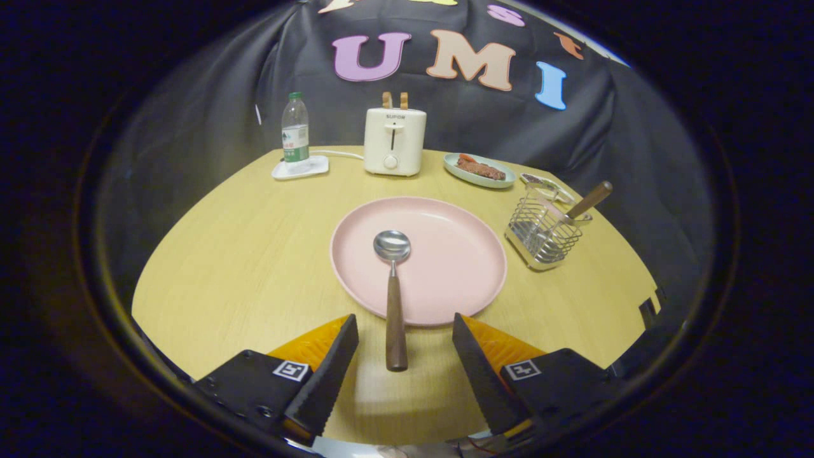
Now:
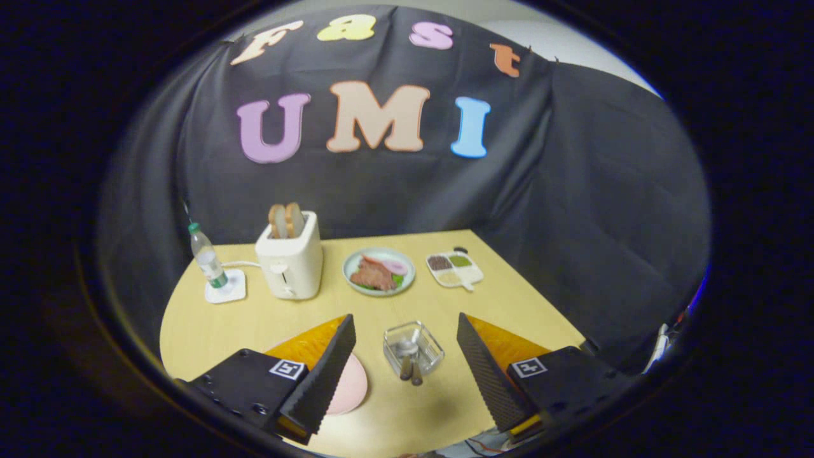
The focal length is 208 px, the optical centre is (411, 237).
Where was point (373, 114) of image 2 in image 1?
[469, 56]
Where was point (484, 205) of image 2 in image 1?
[564, 152]
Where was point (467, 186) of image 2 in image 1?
[550, 131]
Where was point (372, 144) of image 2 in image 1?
[468, 77]
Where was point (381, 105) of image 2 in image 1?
[476, 52]
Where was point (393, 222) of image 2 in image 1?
[481, 149]
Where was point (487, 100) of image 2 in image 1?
[562, 69]
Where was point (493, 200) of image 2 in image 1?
[570, 150]
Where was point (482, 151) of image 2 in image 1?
[562, 105]
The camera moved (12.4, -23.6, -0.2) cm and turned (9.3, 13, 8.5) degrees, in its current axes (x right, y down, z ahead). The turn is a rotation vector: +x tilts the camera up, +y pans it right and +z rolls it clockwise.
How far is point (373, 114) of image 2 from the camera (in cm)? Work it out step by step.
Same point in image 1: (469, 56)
Lens distortion: too large to triangulate
Depth ≈ 61.0 cm
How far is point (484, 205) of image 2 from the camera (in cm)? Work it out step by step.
Same point in image 1: (564, 152)
Lens distortion: too large to triangulate
Depth ≈ 88.7 cm
